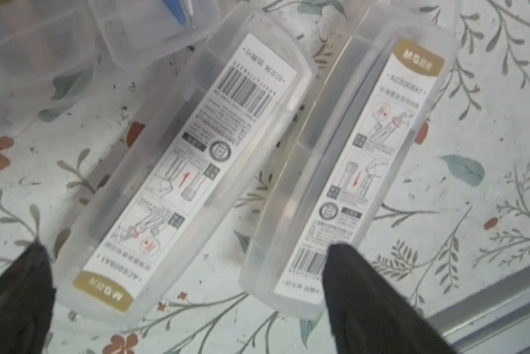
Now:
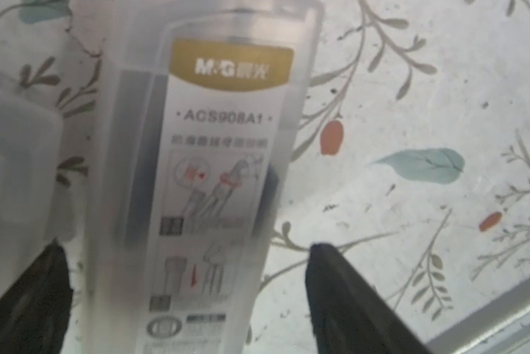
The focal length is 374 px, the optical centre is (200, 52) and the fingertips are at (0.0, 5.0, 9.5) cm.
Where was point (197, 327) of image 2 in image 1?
[344, 218]
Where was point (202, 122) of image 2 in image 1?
[396, 83]
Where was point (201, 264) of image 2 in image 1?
[363, 172]
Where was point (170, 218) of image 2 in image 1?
[360, 135]
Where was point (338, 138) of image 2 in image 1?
[424, 133]
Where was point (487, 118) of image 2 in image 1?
[501, 148]
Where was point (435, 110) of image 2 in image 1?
[476, 133]
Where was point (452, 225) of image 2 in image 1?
[469, 218]
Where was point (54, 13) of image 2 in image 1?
[313, 11]
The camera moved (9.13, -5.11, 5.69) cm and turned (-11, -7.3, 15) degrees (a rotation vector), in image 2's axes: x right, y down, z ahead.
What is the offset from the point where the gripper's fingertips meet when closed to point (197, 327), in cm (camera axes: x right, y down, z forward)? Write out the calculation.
In image 1: (344, 218)
Lens distortion: small
Corrected for the turn = (344, 218) rotated by (11, 7.3, -15) degrees = (422, 98)
Parallax in y = 98 − 327 = -229 px
Pixels from centre = 98 − 52 = 46 px
Depth = (focal length × move down − pixels from centre × move ahead) / parallax = (374 × (-5.11) − 46 × 5.69) / (-229) = (-1911.14 − 261.74) / (-229) = -2172.88 / (-229) = 9.5 cm
Right of the camera ≈ 0.0 cm
Down from the camera ≈ 6.5 cm
Offset = (right, down, depth) − fingertips = (0.0, 6.5, 9.5) − (0.0, 5.0, 9.5) = (0.0, 1.5, 0.0) cm
Between the fingers? maybe
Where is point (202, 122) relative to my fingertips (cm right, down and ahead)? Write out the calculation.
In image 1: (396, 83)
Lens distortion: small
Corrected for the turn = (396, 83) rotated by (11, 7.3, -15) degrees = (457, -53)
Parallax in x = 457 − 202 = 255 px
Pixels from centre = 457 − 200 = 257 px
Depth = (focal length × move right − pixels from centre × move ahead) / parallax = (374 × 9.13 − 257 × 5.69) / 255 = (3414.62 − 1462.33) / 255 = 1952.29 / 255 = 7.7 cm
Right of the camera = (x − centre x) × depth / focal length = (202 − 200) × 7.7 / 374 = 0.0 cm
Down from the camera = (y − centre y) × depth / focal length = (122 − 52) × 7.7 / 374 = 1.4 cm
Offset = (right, down, depth) − fingertips = (0.0, 1.4, 7.7) − (0.0, 5.0, 9.5) = (0.0, -3.6, -1.8) cm
Between the fingers? no
